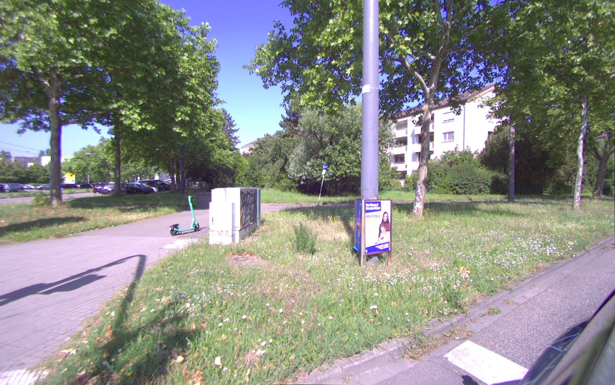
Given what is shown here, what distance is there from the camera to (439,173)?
35291mm

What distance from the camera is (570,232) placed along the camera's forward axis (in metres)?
9.24

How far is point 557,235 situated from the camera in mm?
8439

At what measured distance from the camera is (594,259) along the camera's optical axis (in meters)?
6.86

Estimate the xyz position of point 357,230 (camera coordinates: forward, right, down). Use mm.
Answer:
(5804, 988, 734)

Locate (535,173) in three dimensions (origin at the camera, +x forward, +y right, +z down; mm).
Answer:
(39131, 28526, -1798)

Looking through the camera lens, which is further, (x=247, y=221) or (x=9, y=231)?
(x=9, y=231)

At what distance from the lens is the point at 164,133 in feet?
77.0

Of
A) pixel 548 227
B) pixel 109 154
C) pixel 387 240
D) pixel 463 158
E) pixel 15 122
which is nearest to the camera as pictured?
pixel 387 240

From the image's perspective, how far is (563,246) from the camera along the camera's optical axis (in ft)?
22.8

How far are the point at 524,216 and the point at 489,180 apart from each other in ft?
87.1

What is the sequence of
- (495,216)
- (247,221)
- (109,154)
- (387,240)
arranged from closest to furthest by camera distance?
(387,240) < (247,221) < (495,216) < (109,154)

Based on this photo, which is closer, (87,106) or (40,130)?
(87,106)

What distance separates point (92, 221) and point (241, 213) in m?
7.17

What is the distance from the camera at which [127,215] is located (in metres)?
14.8

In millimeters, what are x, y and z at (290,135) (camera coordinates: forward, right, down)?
(36832, -1467, -5942)

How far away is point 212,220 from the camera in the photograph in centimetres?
821

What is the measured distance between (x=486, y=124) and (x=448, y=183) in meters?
16.4

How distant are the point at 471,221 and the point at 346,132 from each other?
19.3m

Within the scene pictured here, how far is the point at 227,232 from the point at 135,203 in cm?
1643

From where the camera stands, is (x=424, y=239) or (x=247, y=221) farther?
(x=247, y=221)

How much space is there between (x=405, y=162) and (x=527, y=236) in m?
46.1

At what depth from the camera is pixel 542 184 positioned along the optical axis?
42431 millimetres
